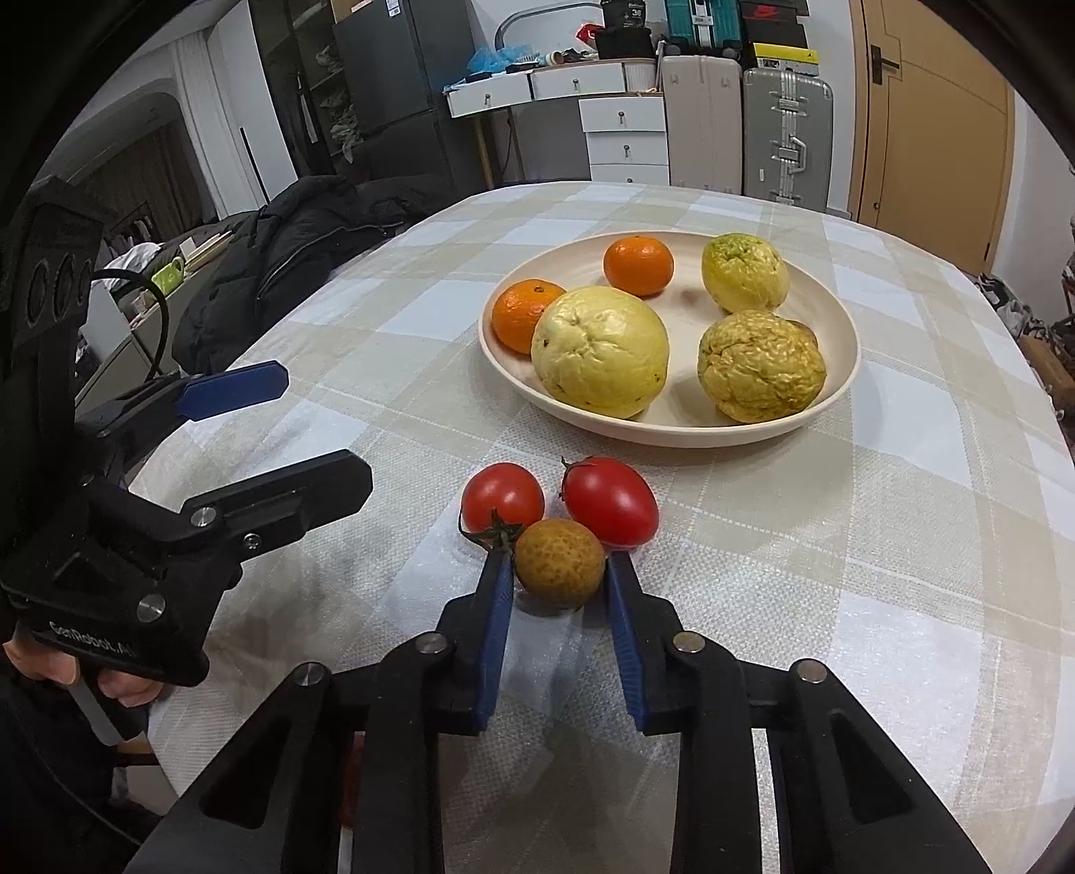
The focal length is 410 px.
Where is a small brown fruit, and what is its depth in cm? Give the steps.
Pixel: (557, 563)
Endpoints: (534, 524), (585, 603)
Size in the image = sqrt((585 - 534)**2 + (603 - 524)**2) = 94 px
True size ~ 2.8 cm
Distance from the camera = focal length * true size / size in the image = 410 * 2.8 / 94 = 12.2 cm
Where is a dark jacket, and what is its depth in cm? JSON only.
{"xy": [283, 267], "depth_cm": 53.7}
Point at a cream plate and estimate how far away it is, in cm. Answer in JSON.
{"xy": [842, 378], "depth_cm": 15.4}
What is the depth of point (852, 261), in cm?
27.7
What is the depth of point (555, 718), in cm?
10.8
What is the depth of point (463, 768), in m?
0.099
